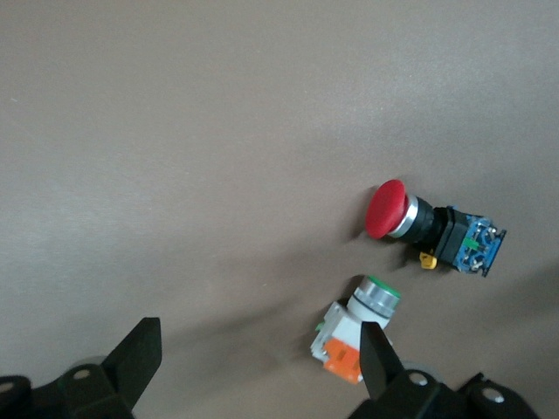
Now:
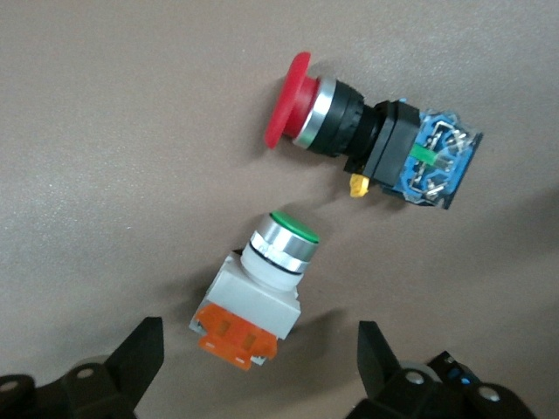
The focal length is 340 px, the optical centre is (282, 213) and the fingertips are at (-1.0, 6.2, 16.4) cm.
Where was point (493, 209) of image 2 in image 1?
[512, 273]
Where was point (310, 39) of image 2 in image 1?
[390, 162]
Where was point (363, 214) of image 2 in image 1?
[423, 276]
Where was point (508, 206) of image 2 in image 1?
[522, 272]
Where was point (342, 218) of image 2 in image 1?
[409, 278]
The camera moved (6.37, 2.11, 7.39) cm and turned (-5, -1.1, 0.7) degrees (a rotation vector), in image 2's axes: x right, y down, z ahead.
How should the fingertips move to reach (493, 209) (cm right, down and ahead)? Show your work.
In image 1: (512, 273)
Lens distortion: small
Without the rotation = (512, 273) rotated by (5, 1.1, -0.7) degrees = (520, 241)
Shift in y = 241 - 209 = 32 px
Pixels from centre = 241 - 213 = 28 px
Depth = (focal length * move down - pixels from centre * move ahead) / shift = (340 * 2.11 - 28 * 7.39) / 32 = (717.4 - 206.92) / 32 = 510.48 / 32 = 16.0 cm
Right of the camera = (x - centre x) * depth / focal length = (493 - 282) * 16.0 / 340 = 9.9 cm
Down from the camera = (y - centre y) * depth / focal length = (209 - 213) * 16.0 / 340 = -0.2 cm
From the fingertips = (right, down, depth) - fingertips = (9.9, -0.2, 16.0) - (-1.0, 6.2, 16.4) = (10.9, -6.4, -0.4) cm
Between the fingers? no
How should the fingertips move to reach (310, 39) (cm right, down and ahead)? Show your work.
In image 1: (390, 162)
Lens distortion: small
Without the rotation = (390, 162) rotated by (5, 1.1, -0.7) degrees = (398, 129)
Shift in y = 129 - 39 = 90 px
Pixels from centre = 129 - 213 = -84 px
Depth = (focal length * move down - pixels from centre * move ahead) / shift = (340 * 2.11 - (-84) * 7.39) / 90 = (717.4 - (-620.76)) / 90 = 1338.16 / 90 = 14.9 cm
Right of the camera = (x - centre x) * depth / focal length = (310 - 282) * 14.9 / 340 = 1.2 cm
Down from the camera = (y - centre y) * depth / focal length = (39 - 213) * 14.9 / 340 = -7.6 cm
From the fingertips = (right, down, depth) - fingertips = (1.2, -7.6, 14.9) - (-1.0, 6.2, 16.4) = (2.2, -13.8, -1.5) cm
Between the fingers? no
